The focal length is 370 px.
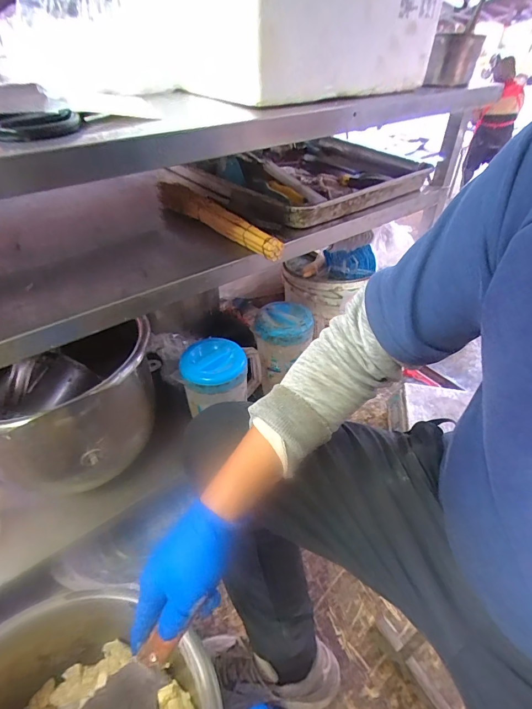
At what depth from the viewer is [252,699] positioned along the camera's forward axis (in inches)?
23.02

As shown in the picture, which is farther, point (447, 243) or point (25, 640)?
point (25, 640)

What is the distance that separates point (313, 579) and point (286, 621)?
218mm

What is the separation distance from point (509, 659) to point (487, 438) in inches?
8.02

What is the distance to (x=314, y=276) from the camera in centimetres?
85.5

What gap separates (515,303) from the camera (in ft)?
0.801

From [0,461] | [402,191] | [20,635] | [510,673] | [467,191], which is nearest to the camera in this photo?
[467,191]

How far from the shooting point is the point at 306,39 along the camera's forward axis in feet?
1.552

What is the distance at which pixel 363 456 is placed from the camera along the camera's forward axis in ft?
1.592

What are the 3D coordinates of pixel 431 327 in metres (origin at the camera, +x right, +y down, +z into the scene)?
(0.143, -0.023, 0.323)

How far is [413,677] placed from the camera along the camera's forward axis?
0.639 m

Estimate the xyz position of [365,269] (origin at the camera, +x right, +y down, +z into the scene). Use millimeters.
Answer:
(216, -185, 817)

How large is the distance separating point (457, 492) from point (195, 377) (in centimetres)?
43.8

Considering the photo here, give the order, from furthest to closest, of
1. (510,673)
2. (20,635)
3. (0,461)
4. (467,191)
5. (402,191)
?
(402,191), (0,461), (20,635), (510,673), (467,191)

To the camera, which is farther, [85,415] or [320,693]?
[320,693]

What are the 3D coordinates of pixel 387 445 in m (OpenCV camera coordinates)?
(0.161, 0.121, 0.496)

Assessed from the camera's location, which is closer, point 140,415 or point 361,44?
point 361,44

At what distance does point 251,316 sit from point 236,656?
73.0 cm

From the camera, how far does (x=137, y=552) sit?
0.796m

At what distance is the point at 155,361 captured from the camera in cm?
76.6

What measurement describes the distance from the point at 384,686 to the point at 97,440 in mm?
642

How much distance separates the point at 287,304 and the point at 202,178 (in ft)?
0.996

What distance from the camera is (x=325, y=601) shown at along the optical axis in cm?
73.8
